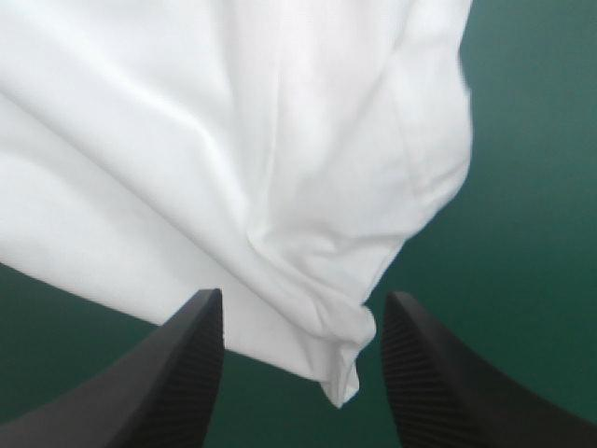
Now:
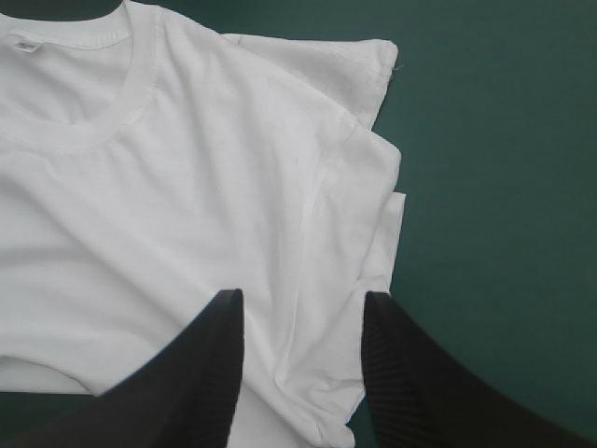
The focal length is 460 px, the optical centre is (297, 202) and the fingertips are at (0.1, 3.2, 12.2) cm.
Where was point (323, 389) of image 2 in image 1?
[325, 252]
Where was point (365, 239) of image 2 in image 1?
out of view
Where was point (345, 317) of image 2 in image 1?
[366, 124]
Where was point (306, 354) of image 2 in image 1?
[297, 193]
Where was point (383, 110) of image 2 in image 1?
out of view
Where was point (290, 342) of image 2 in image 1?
[270, 171]
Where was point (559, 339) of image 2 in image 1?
out of view
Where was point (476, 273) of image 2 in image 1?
out of view
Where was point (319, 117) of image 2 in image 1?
out of view
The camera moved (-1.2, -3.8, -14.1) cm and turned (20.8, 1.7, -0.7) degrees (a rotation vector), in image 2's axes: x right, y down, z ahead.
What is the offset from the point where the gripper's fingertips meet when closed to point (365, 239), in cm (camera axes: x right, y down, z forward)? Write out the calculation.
Match in image 1: out of view, so can't triangulate
Depth ≈ 32.1 cm
Right of the camera = (x - centre x) · depth / focal length = (365 - 297) · 32.1 / 460 = 4.7 cm
Down from the camera = (y - centre y) · depth / focal length = (239 - 202) · 32.1 / 460 = 2.6 cm
Offset = (right, down, depth) - fingertips = (4.7, 2.6, 32.1) - (0.1, 3.2, 12.2) = (4.6, -0.6, 19.9) cm
If I closed now, would that point be between the fingertips? no
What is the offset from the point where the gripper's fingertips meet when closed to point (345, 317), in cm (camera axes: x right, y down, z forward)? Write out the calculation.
Match in image 1: (366, 124)
Lens distortion: too large to triangulate
Depth ≈ 31.8 cm
Right of the camera = (x - centre x) · depth / focal length = (345 - 297) · 31.8 / 460 = 3.3 cm
Down from the camera = (y - centre y) · depth / focal length = (317 - 202) · 31.8 / 460 = 8.0 cm
Offset = (right, down, depth) - fingertips = (3.3, 8.0, 31.8) - (0.1, 3.2, 12.2) = (3.2, 4.8, 19.6) cm
If I closed now, would that point be between the fingertips? no
